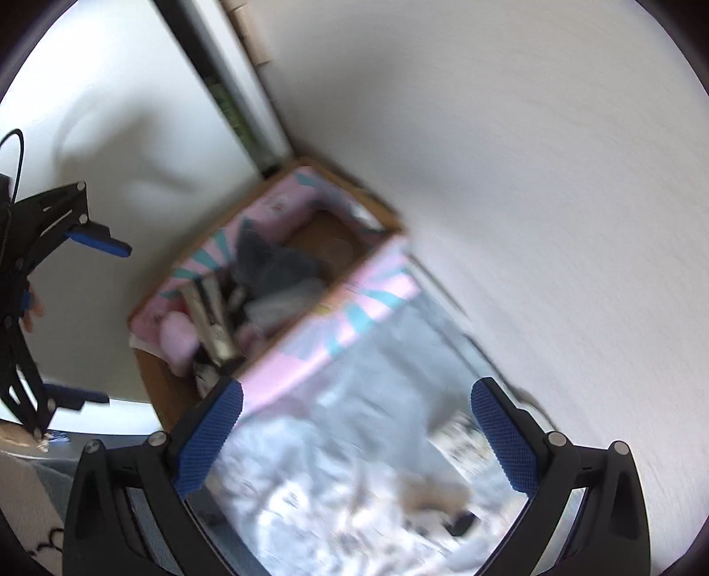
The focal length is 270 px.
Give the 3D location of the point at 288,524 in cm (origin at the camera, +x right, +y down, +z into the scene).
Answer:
(-7.3, 25.9, 22.2)

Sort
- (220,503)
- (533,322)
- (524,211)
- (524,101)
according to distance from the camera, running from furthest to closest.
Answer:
(220,503) > (533,322) > (524,211) > (524,101)

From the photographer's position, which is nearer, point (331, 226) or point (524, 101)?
point (524, 101)

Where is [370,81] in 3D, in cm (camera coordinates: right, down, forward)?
(1.2, -14.2, 13.7)

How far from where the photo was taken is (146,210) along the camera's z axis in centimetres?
24.3

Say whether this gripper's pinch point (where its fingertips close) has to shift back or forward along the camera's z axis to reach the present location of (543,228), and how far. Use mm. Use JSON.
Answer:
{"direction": "back", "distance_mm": 26}

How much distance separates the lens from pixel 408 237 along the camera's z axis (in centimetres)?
25.0

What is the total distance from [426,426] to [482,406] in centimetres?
17.5

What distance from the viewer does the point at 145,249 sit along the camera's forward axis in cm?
27.4

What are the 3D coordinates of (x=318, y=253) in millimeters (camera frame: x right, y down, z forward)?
(-42, -54, 334)

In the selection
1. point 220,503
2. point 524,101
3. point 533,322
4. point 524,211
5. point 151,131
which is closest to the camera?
point 524,101

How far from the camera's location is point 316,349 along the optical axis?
256mm

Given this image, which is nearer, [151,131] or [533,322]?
[533,322]

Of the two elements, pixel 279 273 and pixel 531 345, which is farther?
pixel 279 273

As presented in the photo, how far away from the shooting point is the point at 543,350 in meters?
0.150

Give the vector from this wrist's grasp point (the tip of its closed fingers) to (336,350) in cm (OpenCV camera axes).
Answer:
(-1.9, 1.9, 15.1)

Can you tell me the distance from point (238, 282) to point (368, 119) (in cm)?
23.3

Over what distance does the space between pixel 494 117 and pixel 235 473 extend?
0.391 meters

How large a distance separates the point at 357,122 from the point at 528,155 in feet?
0.487

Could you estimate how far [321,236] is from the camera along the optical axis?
0.343 meters

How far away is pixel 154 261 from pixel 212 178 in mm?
139

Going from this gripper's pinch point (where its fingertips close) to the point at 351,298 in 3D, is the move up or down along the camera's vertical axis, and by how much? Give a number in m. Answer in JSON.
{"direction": "up", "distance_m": 0.035}

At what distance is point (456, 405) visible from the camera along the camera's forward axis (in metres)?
0.246

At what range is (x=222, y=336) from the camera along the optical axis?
27.1 centimetres

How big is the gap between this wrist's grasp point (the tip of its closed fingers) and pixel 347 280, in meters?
0.109

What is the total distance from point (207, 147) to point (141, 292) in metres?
0.226

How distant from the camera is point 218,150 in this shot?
25.9 centimetres
